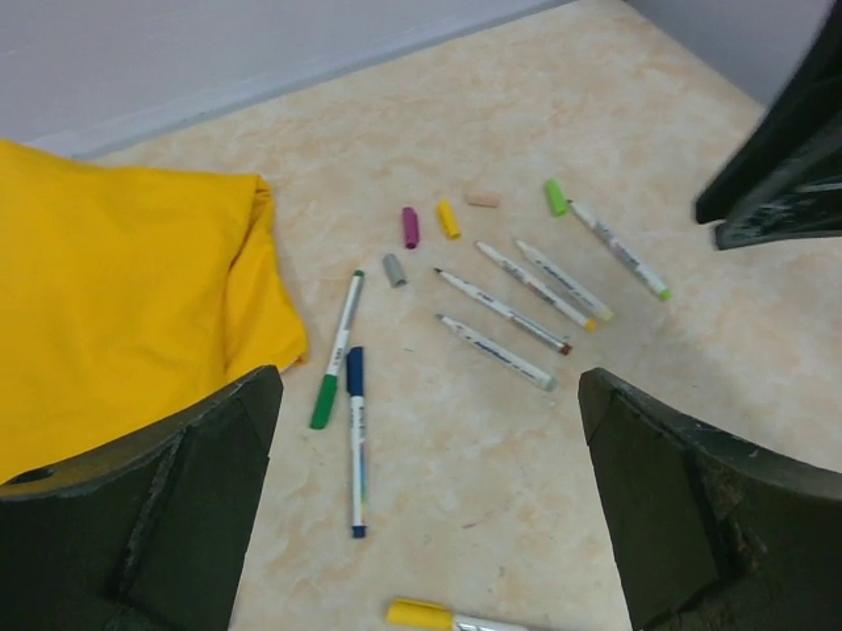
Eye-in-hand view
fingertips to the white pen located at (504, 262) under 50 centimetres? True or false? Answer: true
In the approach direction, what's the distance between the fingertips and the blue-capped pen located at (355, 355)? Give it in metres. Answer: 0.155 metres
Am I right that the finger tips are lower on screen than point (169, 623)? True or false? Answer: false
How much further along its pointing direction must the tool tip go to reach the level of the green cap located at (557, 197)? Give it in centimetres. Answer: 33.0 centimetres
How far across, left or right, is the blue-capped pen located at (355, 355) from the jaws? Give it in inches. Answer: left: 2.3 inches
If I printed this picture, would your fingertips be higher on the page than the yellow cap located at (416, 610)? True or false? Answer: true
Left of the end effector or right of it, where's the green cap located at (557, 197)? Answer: right
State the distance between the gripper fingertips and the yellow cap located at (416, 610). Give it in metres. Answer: 0.238 metres
